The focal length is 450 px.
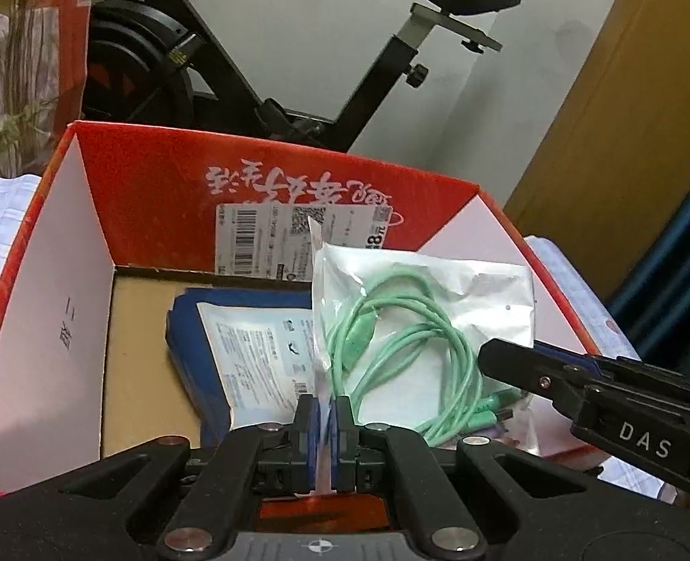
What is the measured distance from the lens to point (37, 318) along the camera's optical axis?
6.33 inches

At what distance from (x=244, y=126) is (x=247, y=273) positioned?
2.339ft

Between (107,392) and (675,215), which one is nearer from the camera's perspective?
(107,392)

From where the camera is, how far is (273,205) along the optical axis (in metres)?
0.311

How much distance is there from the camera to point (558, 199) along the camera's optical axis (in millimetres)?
713

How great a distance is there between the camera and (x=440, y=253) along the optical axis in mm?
365

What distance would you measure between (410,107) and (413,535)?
1.286m

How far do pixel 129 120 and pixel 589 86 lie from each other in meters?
0.937

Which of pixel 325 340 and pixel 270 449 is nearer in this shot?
pixel 270 449

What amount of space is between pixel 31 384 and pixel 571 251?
84.5cm

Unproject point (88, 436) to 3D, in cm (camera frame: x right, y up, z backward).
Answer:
(-13.2, -8.0, -19.7)

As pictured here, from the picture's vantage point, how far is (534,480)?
0.079 m

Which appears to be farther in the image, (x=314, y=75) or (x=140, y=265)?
(x=314, y=75)

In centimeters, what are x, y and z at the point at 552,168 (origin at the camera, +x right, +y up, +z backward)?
(34.8, 18.8, -68.4)

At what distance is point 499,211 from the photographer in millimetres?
335

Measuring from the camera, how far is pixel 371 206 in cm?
33.4

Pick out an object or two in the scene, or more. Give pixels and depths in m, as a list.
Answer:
- red box (28, 325): 0.151 m

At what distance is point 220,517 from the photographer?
0.206 ft
